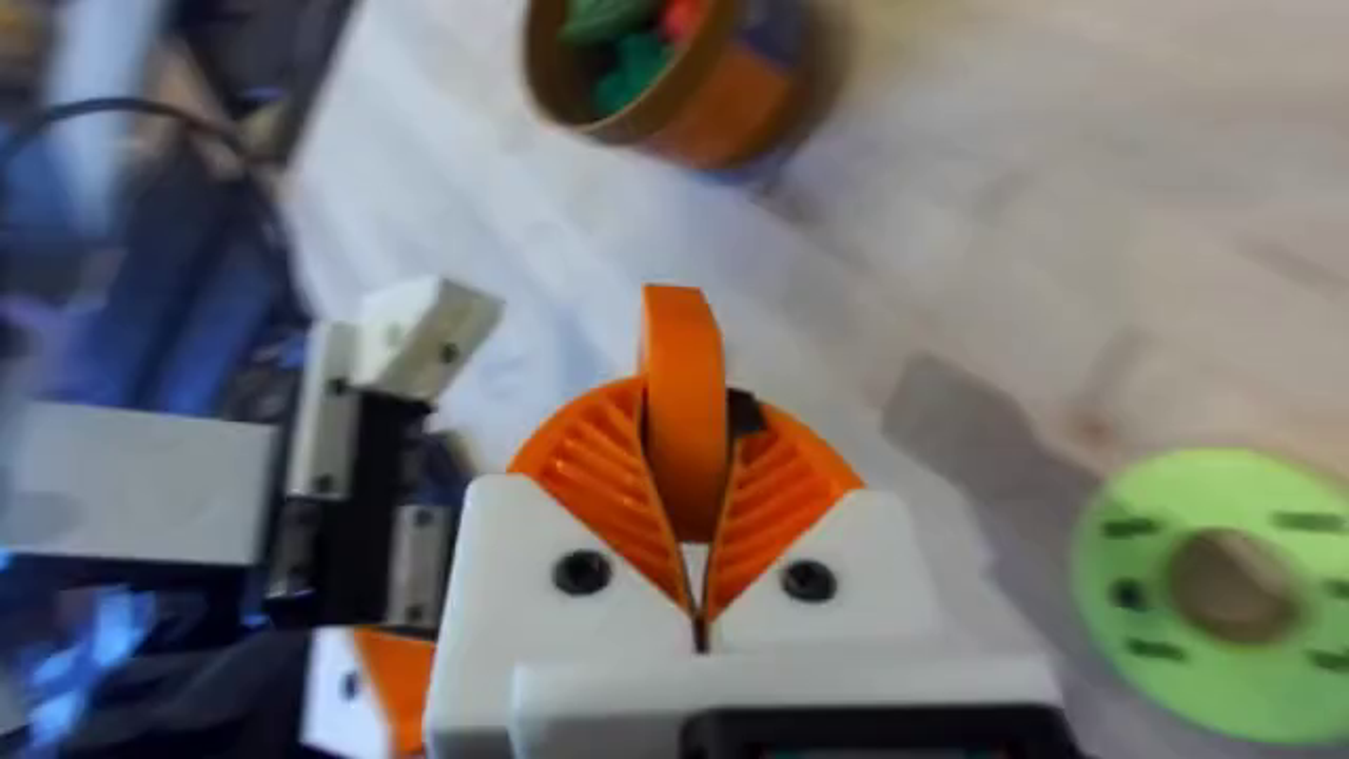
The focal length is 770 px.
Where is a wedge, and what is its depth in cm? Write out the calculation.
Position in the image: (679, 412)
Opposite edges: (646, 415), (728, 411)
Apparent size = sqrt((728 - 646)**2 + (415 - 411)**2) = 82 px
True size ~ 1.9 cm
Depth = focal length * true size / apparent size = 770 * 1.9 / 82 = 17.8 cm
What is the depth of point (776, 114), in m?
0.39
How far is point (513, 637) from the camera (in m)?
0.12
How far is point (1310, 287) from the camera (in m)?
0.26
